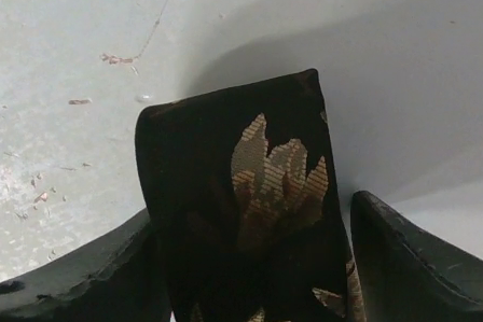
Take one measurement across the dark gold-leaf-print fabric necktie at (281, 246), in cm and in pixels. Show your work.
Physical size ≈ 4.3 cm
Endpoints: (165, 269), (345, 234)
Size in pixels = √((345 - 165)² + (269 - 234)²) = 183 px
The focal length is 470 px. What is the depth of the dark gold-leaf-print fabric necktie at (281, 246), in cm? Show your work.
Depth = focal length · physical size / size in pixels = 470 · 4.3 / 183 = 11.0 cm
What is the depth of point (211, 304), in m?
0.111
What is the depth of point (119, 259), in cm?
9.1
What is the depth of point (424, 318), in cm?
8.2
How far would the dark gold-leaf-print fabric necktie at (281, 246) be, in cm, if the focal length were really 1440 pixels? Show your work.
Depth = focal length · physical size / size in pixels = 1440 · 4.3 / 183 = 33.8 cm
